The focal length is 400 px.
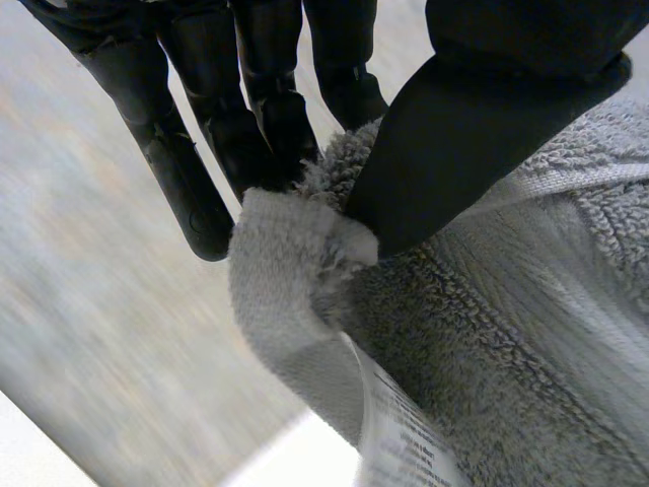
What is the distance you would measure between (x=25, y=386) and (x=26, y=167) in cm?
27.8

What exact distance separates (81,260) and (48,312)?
0.079 metres

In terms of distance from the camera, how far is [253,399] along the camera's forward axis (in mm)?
578

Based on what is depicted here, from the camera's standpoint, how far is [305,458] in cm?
51.3

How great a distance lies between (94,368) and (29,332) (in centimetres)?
9.1

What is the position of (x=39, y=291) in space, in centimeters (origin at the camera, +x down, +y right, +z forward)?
(5.7, -36.5, 50.2)

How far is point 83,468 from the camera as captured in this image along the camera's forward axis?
1.725ft

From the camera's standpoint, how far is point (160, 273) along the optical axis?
538 millimetres

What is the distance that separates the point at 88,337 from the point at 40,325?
0.059 meters

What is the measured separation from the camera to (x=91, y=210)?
0.513 m

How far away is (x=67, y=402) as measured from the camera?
519 mm

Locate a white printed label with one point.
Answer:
(406, 436)

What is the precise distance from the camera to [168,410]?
1.809 feet

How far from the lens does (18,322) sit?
499mm

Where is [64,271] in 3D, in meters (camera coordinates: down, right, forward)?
(0.032, -0.336, 0.508)
